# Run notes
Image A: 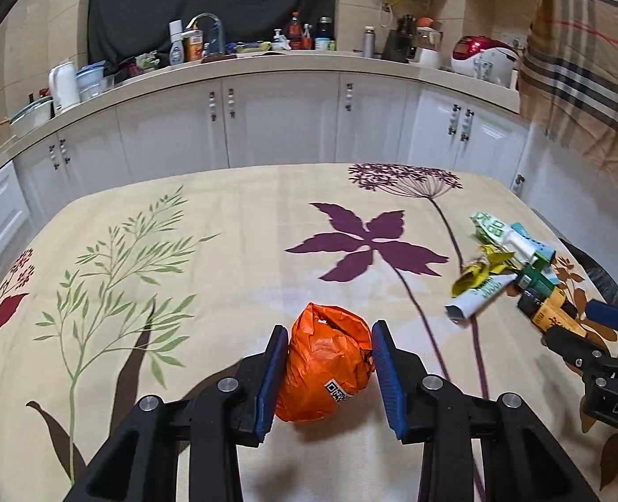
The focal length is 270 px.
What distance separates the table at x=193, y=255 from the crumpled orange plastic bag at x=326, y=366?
about 0.170 m

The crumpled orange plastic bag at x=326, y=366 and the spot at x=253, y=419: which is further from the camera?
the crumpled orange plastic bag at x=326, y=366

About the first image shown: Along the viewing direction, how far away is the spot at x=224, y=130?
about 0.932 m

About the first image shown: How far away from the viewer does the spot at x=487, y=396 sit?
about 0.123 m

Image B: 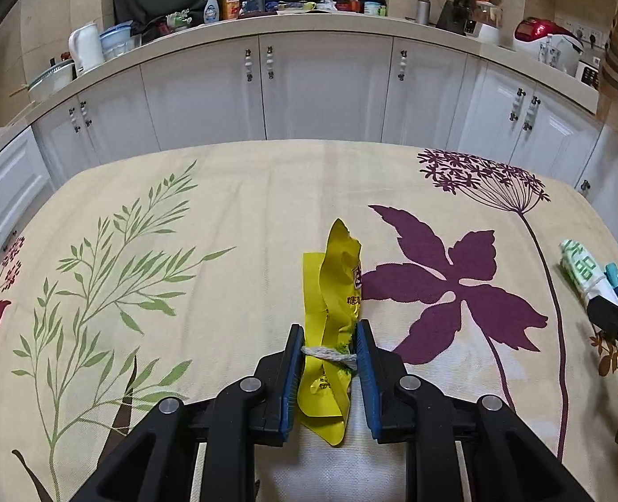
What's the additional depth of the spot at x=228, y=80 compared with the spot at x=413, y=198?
about 0.562 m

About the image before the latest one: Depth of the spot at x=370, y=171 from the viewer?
about 0.353 m

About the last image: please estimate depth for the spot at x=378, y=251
about 0.164 m

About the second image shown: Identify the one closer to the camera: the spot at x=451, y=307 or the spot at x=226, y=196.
the spot at x=451, y=307

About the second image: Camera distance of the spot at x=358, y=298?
about 0.120 m

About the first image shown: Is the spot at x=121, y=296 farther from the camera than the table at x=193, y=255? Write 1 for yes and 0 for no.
0

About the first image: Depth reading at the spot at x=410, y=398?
about 0.068 m

